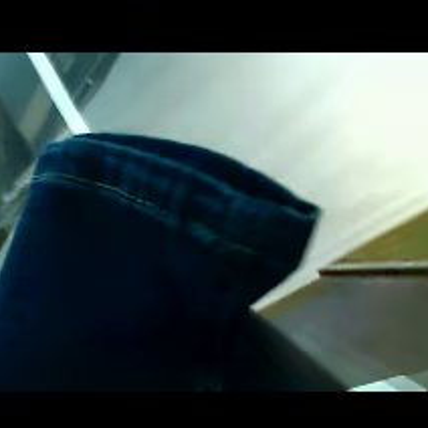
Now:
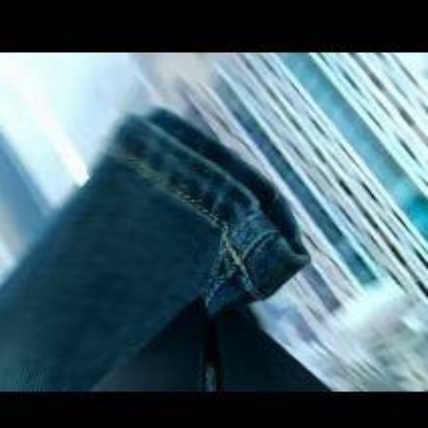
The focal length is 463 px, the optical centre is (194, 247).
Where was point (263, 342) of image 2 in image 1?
on the gripper
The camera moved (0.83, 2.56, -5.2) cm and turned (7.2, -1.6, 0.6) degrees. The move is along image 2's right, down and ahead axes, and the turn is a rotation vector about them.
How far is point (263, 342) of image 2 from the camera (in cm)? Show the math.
Match in image 1: it moves with the camera, so can't triangulate
Estimated depth ≈ 12.5 cm
